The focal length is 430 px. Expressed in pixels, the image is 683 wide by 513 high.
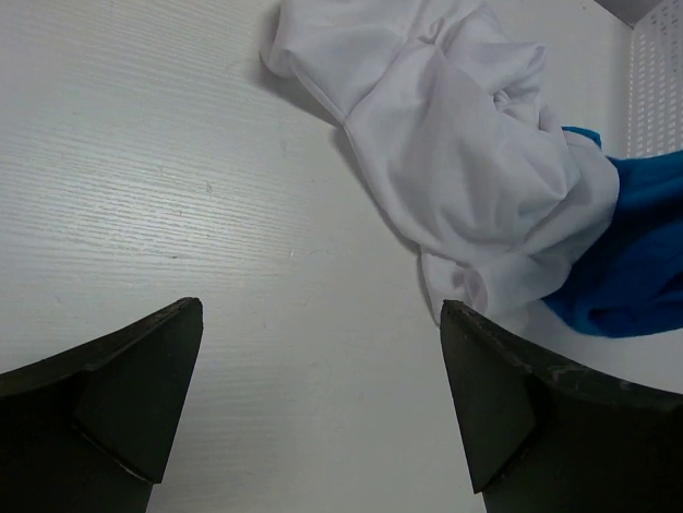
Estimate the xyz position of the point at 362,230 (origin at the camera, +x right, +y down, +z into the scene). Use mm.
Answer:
(17, -20, 344)

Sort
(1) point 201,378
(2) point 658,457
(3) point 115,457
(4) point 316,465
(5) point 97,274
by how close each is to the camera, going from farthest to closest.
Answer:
(4) point 316,465, (1) point 201,378, (5) point 97,274, (3) point 115,457, (2) point 658,457

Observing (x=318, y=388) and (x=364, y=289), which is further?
(x=364, y=289)

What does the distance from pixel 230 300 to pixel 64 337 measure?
0.316ft

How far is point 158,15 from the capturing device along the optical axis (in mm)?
278

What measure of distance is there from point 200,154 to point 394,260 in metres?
0.172

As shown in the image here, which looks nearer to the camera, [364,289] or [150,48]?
[150,48]

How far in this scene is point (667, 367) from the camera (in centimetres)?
58.2

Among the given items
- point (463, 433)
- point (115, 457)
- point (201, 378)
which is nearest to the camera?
point (115, 457)

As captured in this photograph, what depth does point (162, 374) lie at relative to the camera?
0.116 m

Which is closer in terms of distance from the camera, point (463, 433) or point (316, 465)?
point (463, 433)

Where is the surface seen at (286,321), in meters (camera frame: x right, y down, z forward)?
(-0.039, 0.046, 0.303)

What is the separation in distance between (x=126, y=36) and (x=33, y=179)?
4.23 inches

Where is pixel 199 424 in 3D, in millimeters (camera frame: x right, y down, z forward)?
(-90, 106, 266)

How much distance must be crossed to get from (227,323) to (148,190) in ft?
0.322

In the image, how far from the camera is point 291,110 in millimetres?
322

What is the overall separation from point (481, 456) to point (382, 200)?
0.263m

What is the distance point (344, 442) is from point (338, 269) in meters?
0.130

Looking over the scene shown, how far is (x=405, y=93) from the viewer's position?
0.336 metres

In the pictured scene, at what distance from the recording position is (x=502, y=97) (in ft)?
1.246

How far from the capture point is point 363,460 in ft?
1.067

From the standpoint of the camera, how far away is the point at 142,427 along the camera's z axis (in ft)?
0.342

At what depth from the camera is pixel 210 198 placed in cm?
28.4
